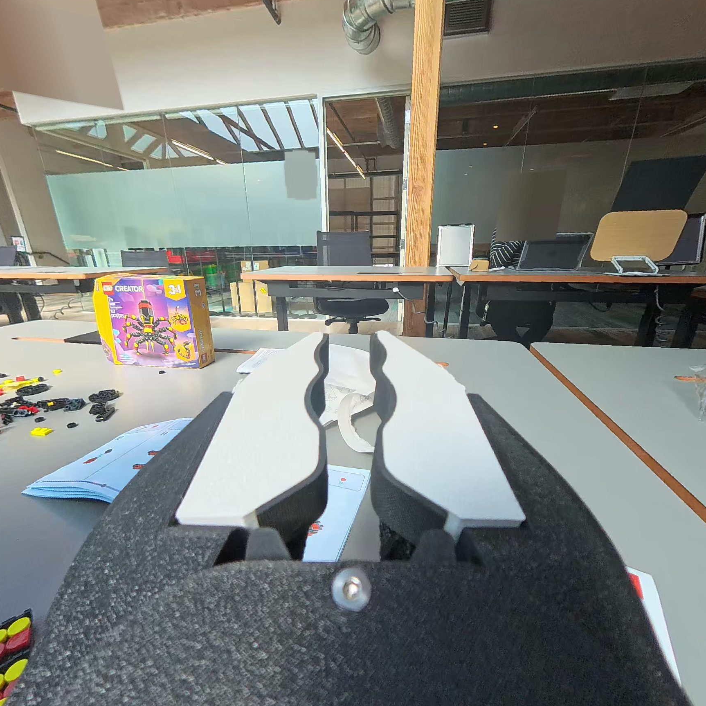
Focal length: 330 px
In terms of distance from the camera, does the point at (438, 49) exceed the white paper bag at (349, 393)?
yes

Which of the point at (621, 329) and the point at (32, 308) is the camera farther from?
the point at (621, 329)

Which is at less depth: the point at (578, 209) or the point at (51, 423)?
the point at (51, 423)

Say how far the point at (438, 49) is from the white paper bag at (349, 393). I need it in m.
2.69 meters

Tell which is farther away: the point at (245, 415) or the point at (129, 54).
the point at (129, 54)

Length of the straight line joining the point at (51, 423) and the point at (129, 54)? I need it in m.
5.16 meters

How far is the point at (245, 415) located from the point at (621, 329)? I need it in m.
4.69 meters

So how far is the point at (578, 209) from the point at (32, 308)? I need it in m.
5.16 meters

